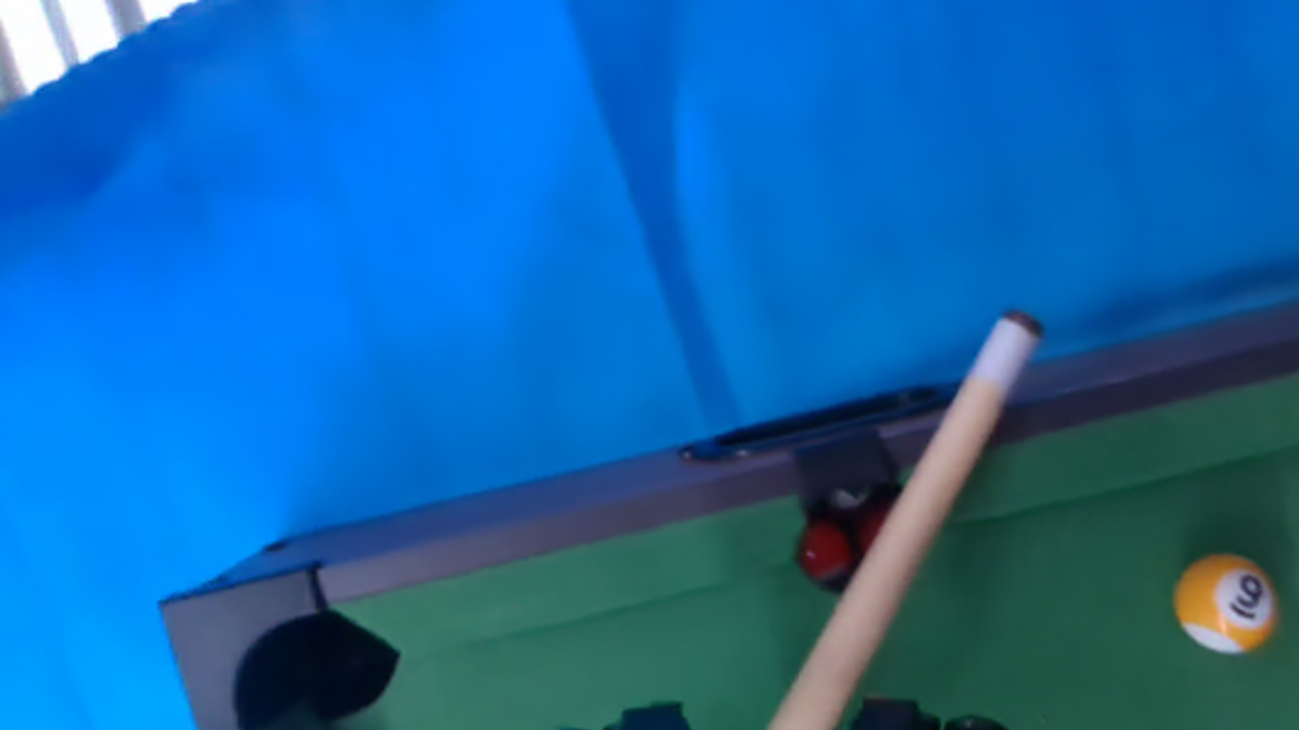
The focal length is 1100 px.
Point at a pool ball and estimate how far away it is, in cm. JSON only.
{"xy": [1229, 608], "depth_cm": 28.5}
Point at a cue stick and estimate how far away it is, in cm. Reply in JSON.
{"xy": [851, 635], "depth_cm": 27.6}
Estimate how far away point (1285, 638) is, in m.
0.312
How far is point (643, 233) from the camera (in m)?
0.341
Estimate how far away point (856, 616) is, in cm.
27.6
